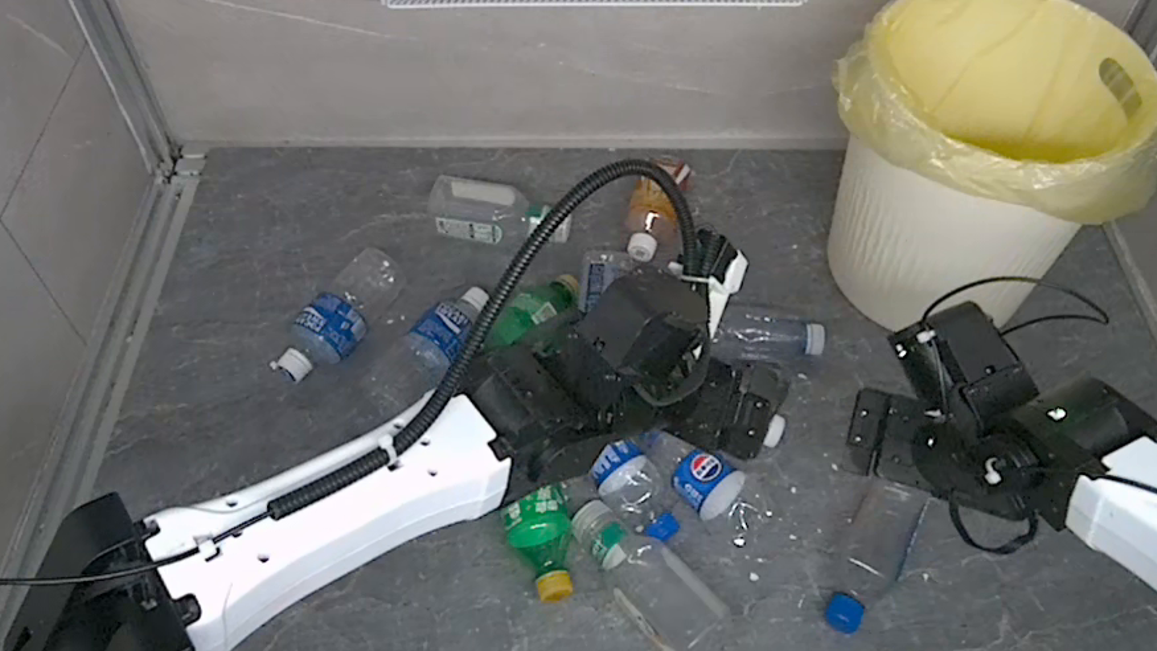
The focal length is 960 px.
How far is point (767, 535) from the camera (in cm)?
89.5
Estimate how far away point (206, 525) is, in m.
0.453
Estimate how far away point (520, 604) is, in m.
0.868
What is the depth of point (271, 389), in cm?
101.0
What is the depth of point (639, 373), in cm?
58.9
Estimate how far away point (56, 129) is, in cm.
102.0
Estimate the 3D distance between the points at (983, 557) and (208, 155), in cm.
100.7
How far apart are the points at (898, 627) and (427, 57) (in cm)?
79.3
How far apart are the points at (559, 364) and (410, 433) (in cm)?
11.4
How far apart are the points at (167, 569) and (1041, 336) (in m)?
0.933
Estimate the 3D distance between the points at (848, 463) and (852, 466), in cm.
0.4
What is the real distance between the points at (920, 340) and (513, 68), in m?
0.665
